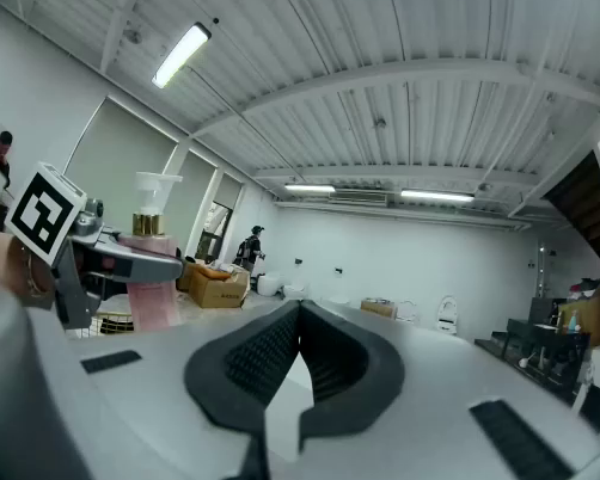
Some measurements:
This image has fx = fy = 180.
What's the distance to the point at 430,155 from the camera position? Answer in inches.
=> The point at 430,155 sits about 78.6 inches away.
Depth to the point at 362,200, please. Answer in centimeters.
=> 346.2 centimeters from the camera.
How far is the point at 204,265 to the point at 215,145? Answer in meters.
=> I'd say 2.266 meters.
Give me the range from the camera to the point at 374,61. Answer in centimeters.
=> The depth is 103.8 centimeters.
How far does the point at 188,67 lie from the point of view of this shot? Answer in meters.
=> I'd estimate 1.226 meters.
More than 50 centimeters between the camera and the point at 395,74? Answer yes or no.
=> yes
